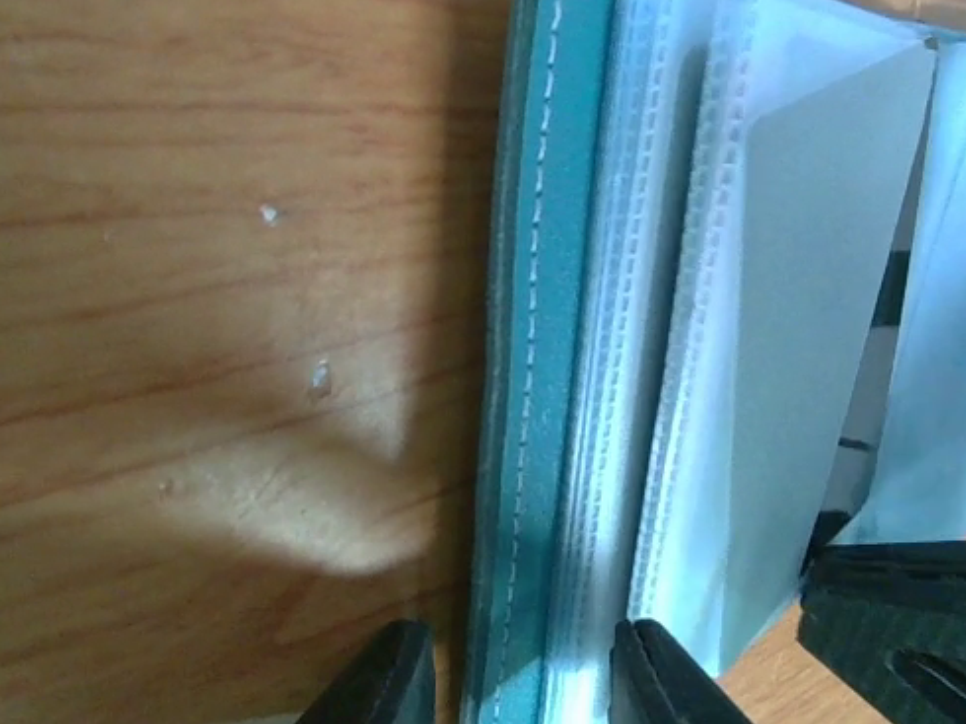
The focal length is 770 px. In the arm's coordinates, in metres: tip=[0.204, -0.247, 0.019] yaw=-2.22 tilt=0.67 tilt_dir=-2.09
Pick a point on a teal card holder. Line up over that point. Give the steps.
Teal card holder: pixel (525, 407)
Spot straight below the gripper: (510, 661)
Offset right in the image ~ 0.002 m
Offset up in the image ~ 0.034 m
Image right, in the arm's axes = (cos(yaw), sin(yaw)) = (cos(-2.22), sin(-2.22)) = (-0.605, -0.797)
Image up, in the arm's axes = (-sin(yaw), cos(yaw)) = (0.797, -0.605)
Move = offset right * image right + offset up * image up = 0.002 * (-0.605, -0.797) + 0.034 * (0.797, -0.605) = (0.026, -0.022) m
Target = tip + move = (0.204, -0.247) + (0.026, -0.022) = (0.230, -0.269) m
Distance to move = sqrt(0.026**2 + (-0.022)**2) = 0.034 m
Already lined up (within 0.02 m)? 0.034 >= 0.02, so no
